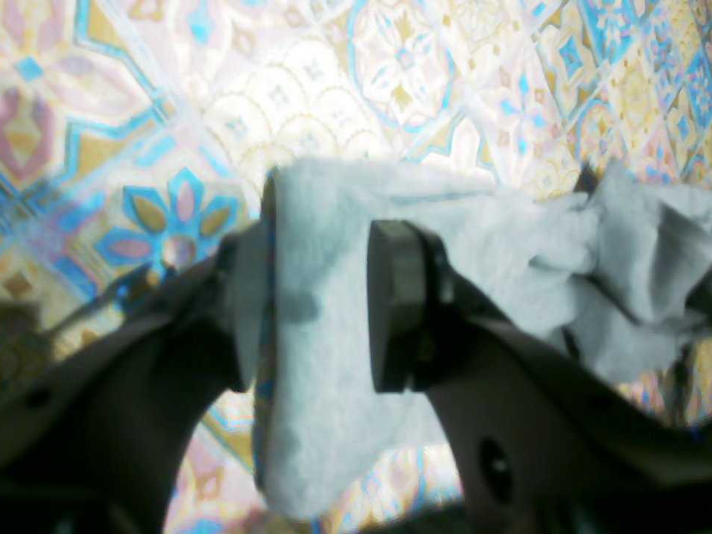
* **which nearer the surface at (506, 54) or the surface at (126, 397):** the surface at (126, 397)
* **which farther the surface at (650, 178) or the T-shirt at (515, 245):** the surface at (650, 178)
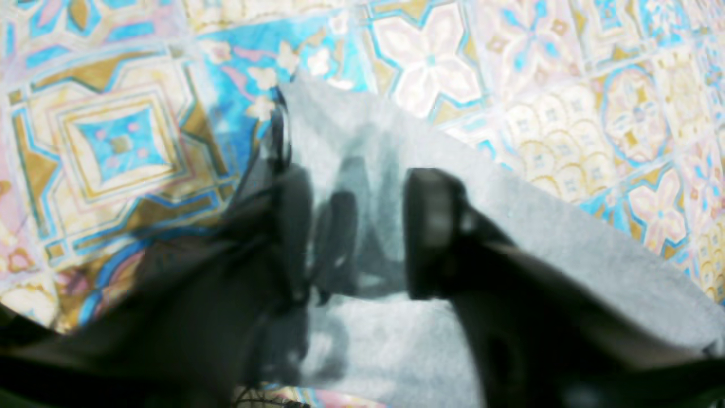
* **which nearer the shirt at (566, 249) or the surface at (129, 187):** the surface at (129, 187)
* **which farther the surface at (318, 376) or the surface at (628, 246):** the surface at (628, 246)
